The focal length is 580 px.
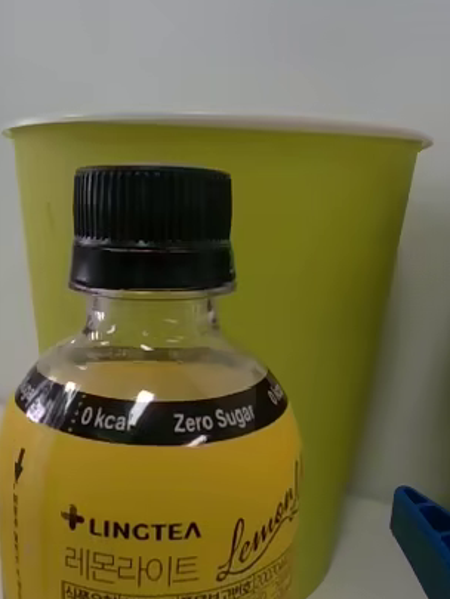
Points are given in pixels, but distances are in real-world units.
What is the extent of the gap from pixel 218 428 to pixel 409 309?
0.30 m

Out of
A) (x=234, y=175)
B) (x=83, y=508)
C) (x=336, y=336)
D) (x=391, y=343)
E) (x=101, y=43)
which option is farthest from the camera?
(x=101, y=43)

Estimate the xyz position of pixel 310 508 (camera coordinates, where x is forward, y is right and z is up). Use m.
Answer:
(0.273, 0.040, -0.099)

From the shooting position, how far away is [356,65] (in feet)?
1.17

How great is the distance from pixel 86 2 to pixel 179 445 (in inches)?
16.22

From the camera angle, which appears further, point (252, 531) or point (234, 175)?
point (234, 175)

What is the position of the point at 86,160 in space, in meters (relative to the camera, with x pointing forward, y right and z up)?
(0.218, -0.052, 0.052)

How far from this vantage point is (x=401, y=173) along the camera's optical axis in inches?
9.81

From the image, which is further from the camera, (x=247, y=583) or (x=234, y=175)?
(x=234, y=175)

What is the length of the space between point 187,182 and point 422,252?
290mm

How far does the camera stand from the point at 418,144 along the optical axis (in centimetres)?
25.6

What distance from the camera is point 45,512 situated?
0.300 ft

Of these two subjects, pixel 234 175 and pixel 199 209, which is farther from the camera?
pixel 234 175

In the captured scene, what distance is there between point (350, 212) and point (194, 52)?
21.8cm

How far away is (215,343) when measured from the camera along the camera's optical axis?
0.11 meters

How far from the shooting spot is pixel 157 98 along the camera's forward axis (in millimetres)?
410

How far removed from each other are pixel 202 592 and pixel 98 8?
1.376 ft

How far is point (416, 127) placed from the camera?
0.35m

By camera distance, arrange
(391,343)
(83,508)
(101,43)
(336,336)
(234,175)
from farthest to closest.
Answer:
(101,43) → (391,343) → (336,336) → (234,175) → (83,508)

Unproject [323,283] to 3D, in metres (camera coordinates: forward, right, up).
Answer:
(0.236, 0.039, 0.006)

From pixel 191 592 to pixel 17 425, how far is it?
0.136 feet

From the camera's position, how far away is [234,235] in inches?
8.51

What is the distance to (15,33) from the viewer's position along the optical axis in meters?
0.45
